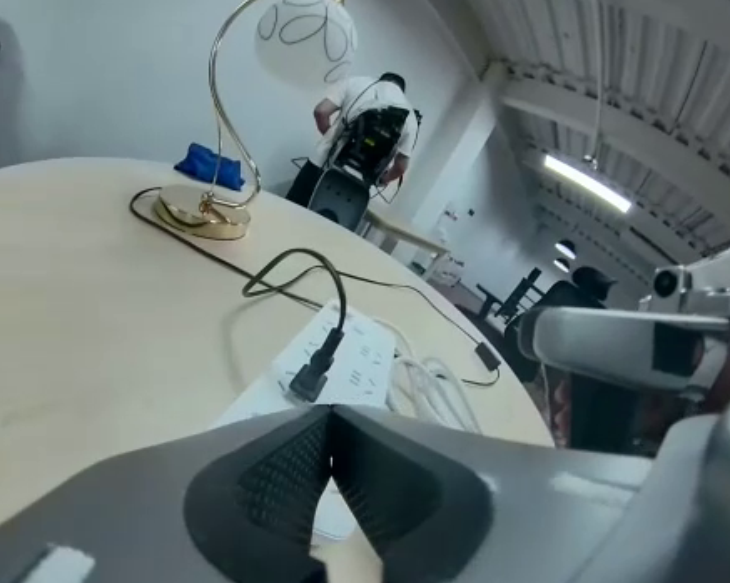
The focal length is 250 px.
[request] how far is the surface at (433, 152) from the surface at (238, 309) in real life
Measure in metres. Leave out the unit.
[reply] 2.95
[request] Tell me the distance from the viewpoint to the surface at (425, 410). Measure in metres. Leave out the unit.
[reply] 0.23
[request] depth of the surface at (508, 273)
Measure in metres. Leave out the unit.
[reply] 4.72
[request] camera to the surface at (333, 55) distance pls
Measure in metres. Leave out the unit.
[reply] 0.22
[request] In this picture, how far from the camera is the surface at (431, 182)? Measure in metres. Leave out the unit.
[reply] 2.58
[request] What's the spatial distance between the surface at (333, 55) and the surface at (425, 410)? Measure in metres. Leave out the unit.
[reply] 0.40
